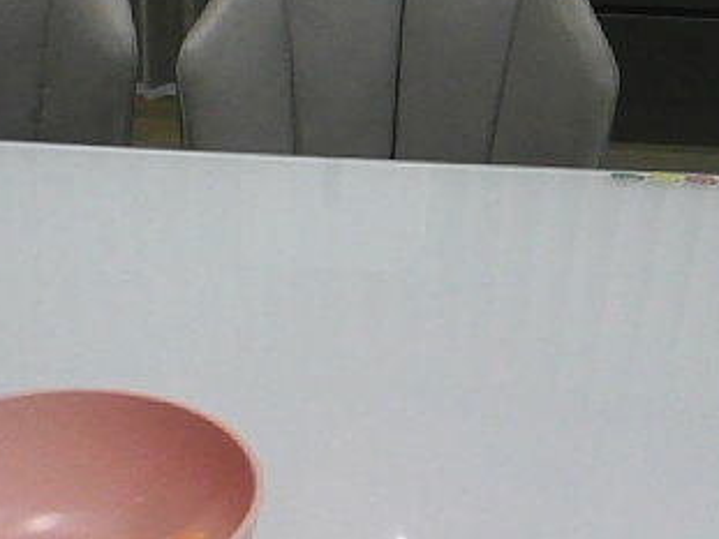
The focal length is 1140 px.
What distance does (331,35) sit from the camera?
129.8cm

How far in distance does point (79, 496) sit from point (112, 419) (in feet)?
0.14

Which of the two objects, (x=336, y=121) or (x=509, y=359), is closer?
(x=509, y=359)

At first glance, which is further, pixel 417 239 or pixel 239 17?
pixel 239 17

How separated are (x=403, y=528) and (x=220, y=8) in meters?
0.90

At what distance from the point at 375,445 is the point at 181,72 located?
0.81 m

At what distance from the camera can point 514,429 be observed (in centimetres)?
52.2

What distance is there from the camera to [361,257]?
0.72m

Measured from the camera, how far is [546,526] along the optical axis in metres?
0.45

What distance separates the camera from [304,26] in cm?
128.9

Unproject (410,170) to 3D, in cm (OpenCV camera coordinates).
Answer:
(4.0, -7.7, 89.9)

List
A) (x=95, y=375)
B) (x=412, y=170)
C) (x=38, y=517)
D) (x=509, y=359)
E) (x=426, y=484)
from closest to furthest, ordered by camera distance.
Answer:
(x=38, y=517)
(x=426, y=484)
(x=95, y=375)
(x=509, y=359)
(x=412, y=170)

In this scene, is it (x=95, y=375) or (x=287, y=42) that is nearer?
(x=95, y=375)

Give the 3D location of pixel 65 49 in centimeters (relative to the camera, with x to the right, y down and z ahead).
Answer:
(-32.8, -24.4, 128.7)

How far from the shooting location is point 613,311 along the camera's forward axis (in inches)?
25.89

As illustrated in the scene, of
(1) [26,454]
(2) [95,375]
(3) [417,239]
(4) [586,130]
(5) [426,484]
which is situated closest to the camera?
(1) [26,454]

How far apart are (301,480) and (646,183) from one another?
20.07 inches

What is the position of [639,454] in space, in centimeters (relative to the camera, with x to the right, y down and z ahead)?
(12.4, 8.2, 50.6)

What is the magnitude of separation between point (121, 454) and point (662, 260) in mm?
449

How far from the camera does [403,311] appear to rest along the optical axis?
0.64 metres

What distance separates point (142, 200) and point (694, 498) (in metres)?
0.46

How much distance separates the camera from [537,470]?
48.9 cm

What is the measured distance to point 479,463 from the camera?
0.49 metres
